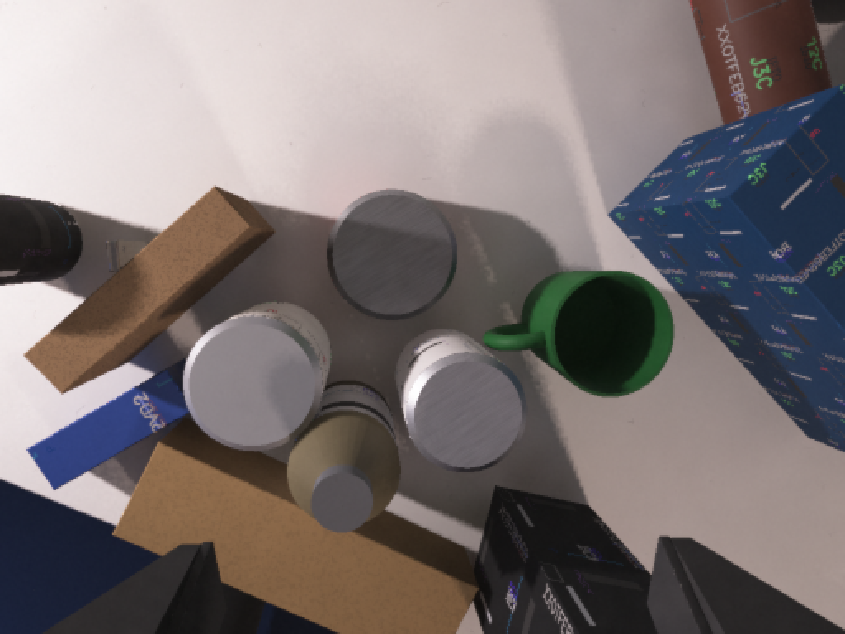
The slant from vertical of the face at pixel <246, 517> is 90 degrees.
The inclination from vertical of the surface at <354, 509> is 90 degrees.
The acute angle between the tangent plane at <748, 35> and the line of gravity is 48 degrees.
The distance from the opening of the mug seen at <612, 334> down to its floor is 8.1 centimeters.
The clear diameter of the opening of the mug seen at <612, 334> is 7.1 centimeters.
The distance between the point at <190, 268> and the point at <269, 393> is 7.9 centimeters.
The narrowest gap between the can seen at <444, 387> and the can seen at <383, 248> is 1.6 centimeters.
